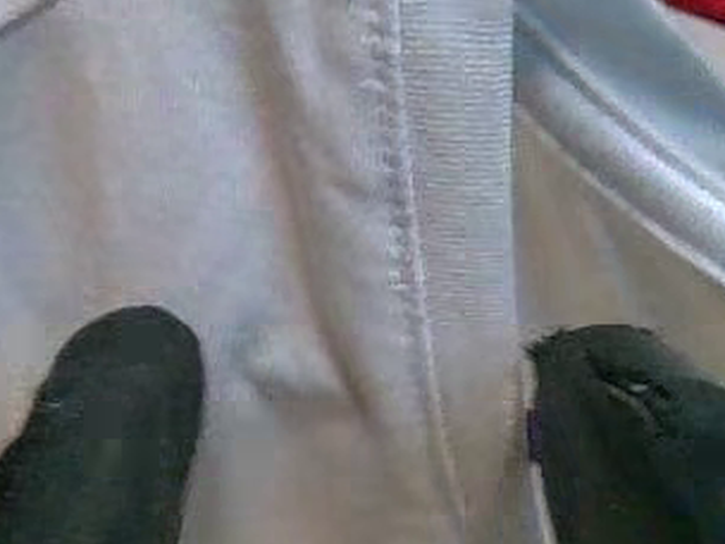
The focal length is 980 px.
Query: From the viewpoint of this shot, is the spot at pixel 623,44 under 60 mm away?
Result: nope
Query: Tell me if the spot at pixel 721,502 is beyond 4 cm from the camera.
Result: yep
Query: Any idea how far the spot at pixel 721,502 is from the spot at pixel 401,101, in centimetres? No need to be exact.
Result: 5 cm
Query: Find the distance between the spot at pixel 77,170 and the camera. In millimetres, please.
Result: 117 mm
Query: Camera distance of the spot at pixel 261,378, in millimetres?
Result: 113 mm
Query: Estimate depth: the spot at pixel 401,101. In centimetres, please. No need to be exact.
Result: 10 cm
